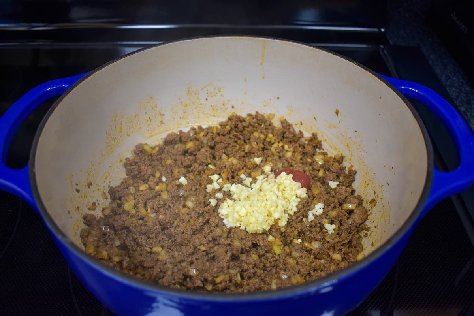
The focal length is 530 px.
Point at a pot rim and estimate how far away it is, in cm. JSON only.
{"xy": [236, 296], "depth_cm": 34.1}
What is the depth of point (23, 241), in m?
0.493
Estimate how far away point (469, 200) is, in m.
0.492
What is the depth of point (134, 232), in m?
0.499
